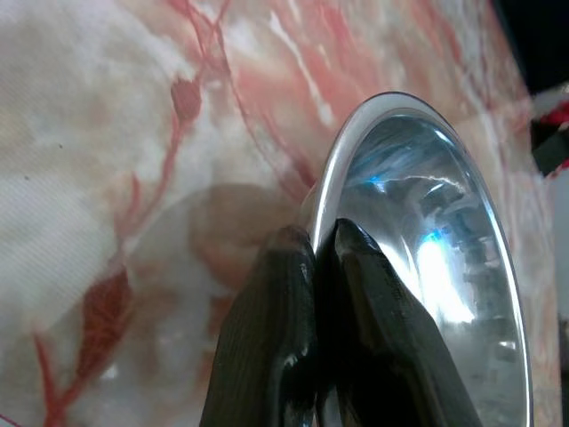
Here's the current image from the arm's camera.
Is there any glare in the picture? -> Yes, bright glare on the shiny metal.
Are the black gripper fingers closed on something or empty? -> They are closed on the rim of a metal bowl.
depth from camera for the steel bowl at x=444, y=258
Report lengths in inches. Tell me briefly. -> Approximately 8.2 inches.
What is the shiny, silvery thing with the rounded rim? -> It looks like a metal bowl.
